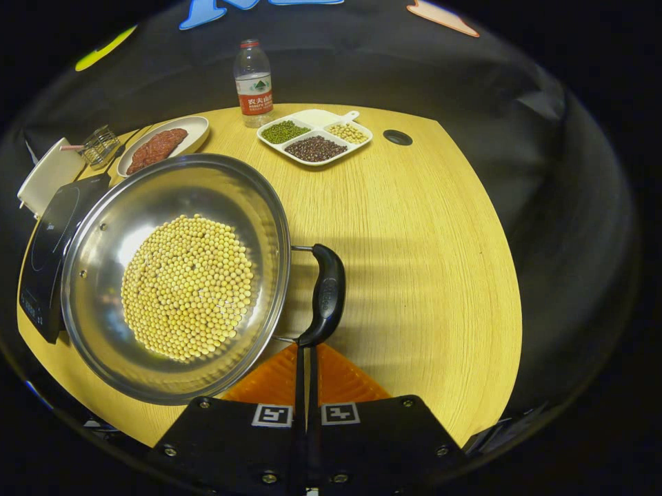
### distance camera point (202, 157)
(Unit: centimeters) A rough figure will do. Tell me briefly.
19 cm, roughly.

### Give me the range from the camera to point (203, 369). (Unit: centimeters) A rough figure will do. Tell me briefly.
14 cm from the camera.

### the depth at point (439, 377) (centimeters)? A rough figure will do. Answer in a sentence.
Point (439, 377) sits about 17 cm away.

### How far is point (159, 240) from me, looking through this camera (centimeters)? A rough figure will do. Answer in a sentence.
I'd estimate 21 cm.

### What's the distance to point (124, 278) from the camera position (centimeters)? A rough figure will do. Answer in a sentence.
I'd estimate 18 cm.

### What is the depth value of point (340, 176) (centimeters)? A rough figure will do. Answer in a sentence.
The camera is 29 cm from point (340, 176).

